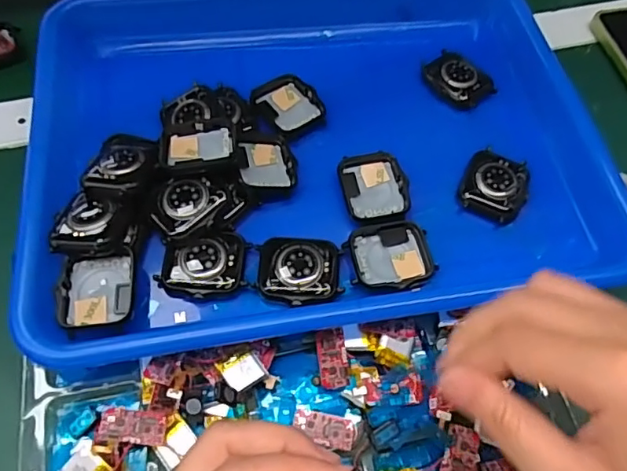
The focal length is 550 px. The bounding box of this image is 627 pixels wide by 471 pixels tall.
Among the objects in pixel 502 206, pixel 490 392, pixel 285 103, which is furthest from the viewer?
pixel 285 103

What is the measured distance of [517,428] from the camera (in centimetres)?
20.3

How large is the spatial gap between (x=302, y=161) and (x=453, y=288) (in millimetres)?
114

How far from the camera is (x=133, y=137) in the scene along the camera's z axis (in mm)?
322

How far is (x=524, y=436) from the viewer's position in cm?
20.1

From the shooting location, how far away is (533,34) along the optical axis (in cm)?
37.4

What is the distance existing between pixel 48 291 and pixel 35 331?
0.021 metres

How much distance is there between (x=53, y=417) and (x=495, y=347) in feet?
0.684

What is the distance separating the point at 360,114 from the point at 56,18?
0.655 ft

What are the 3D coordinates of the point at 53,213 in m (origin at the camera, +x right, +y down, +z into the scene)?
(-0.134, -0.012, 0.284)

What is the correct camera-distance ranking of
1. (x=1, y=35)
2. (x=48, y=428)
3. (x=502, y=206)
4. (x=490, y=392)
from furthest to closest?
(x=1, y=35) > (x=502, y=206) > (x=48, y=428) > (x=490, y=392)

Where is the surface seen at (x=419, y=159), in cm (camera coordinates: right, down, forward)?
(6.5, -4.7, 33.5)

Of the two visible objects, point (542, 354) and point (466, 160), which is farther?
point (466, 160)

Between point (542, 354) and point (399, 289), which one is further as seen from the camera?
point (399, 289)

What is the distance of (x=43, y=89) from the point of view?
32.0 cm

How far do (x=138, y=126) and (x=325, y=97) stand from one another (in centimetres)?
11.7

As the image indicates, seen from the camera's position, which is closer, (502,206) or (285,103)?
(502,206)

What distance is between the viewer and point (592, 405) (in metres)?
0.186

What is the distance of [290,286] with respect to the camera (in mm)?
285

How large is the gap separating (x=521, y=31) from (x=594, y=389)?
279mm

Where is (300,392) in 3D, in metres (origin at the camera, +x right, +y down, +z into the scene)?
(-0.006, 0.079, 0.281)

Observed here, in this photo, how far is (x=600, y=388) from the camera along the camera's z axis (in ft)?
0.597

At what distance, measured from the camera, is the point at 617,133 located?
0.392m
